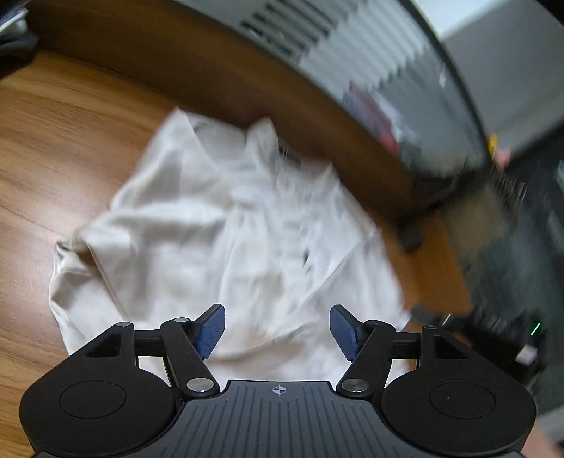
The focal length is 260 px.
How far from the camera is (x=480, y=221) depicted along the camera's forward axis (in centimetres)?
52.4

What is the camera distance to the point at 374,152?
459 millimetres

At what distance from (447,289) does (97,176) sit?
68.6 centimetres

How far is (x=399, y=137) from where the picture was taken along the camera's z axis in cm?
45.7

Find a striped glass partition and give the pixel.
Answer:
(353,53)

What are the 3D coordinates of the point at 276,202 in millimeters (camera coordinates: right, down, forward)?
(-7, -55, 362)

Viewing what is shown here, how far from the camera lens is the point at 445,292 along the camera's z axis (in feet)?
1.765

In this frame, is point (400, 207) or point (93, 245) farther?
point (400, 207)

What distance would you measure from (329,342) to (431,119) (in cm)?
45.4

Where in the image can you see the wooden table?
(46, 148)

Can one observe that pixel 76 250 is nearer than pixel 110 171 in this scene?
Yes

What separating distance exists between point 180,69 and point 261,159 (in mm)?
186

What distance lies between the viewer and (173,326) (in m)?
0.088

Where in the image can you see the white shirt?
(226, 226)

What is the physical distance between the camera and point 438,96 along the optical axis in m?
0.381

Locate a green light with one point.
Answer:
[537, 327]

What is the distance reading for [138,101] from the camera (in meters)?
0.274

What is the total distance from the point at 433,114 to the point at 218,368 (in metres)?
0.545

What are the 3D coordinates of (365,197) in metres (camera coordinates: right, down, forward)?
(0.182, -0.098, 0.555)

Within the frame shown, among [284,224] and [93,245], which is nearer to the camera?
[93,245]

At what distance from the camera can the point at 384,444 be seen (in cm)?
4.0
